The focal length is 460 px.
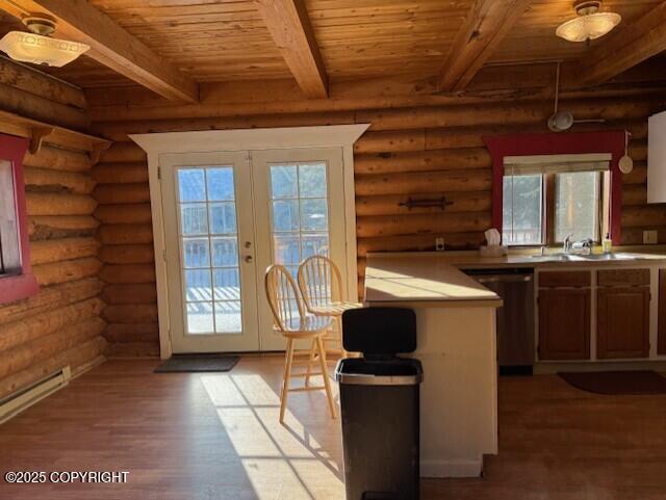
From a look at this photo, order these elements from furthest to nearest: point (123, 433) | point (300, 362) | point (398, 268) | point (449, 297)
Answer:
point (300, 362) > point (398, 268) > point (123, 433) > point (449, 297)

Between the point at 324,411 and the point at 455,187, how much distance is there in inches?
88.3

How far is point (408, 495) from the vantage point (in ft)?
6.63

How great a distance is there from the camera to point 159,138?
13.6 feet

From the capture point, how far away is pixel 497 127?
402cm

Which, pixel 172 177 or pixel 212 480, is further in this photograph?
pixel 172 177

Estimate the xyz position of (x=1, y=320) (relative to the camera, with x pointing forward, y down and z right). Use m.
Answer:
(3.13, 0.49, -2.27)

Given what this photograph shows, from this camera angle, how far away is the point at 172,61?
138 inches

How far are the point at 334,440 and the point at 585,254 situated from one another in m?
2.67

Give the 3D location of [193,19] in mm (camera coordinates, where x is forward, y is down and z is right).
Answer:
(2770, -1401, -849)

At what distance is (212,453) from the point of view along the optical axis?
2.58m

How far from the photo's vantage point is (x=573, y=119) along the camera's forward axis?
3949 millimetres

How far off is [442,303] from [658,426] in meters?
1.71

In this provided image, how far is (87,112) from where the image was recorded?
4.19 metres

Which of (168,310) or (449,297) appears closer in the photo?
(449,297)

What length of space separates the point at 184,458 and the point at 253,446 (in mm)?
380

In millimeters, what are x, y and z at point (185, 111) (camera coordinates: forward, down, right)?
(4148, -1258, -1338)

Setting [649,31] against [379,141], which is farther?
[379,141]

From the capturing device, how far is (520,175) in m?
4.02

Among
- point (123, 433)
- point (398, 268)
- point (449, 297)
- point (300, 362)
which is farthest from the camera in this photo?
point (300, 362)

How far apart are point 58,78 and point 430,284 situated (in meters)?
3.49

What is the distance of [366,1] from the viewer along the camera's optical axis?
2.62 m

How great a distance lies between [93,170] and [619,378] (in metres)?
4.78
